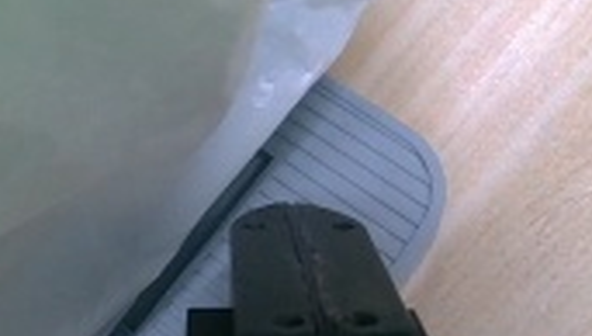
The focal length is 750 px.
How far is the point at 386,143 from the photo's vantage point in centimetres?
12.4

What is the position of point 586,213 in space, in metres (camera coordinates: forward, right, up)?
(0.123, 0.046, -0.007)

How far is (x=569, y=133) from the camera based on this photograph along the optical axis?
0.425 ft

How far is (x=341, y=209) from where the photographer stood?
0.124 m

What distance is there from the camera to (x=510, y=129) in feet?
0.434

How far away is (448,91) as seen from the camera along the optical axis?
13.8cm

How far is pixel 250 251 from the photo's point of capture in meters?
0.092

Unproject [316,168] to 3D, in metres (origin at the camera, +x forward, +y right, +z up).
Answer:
(0.124, 0.003, 0.000)

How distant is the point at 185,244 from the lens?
0.381 feet

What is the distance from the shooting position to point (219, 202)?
0.381 ft

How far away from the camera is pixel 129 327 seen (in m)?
0.115

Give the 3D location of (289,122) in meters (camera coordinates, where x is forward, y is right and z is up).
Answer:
(0.127, -0.002, 0.007)
